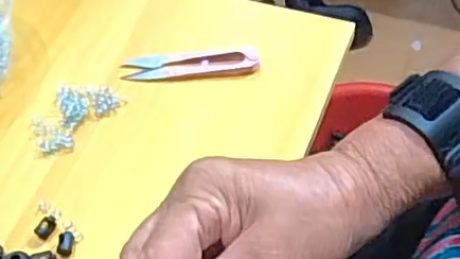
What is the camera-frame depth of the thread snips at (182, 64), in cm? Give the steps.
Opposite edges: (125, 73), (259, 60)
Real size across the view ≈ 10.2 cm
Apparent size = √((259 − 125)² + (73 − 60)²) = 135 px
Focal length ≈ 630 px
Depth = focal length × real size / apparent size = 630 × 10.2 / 135 = 47.6 cm
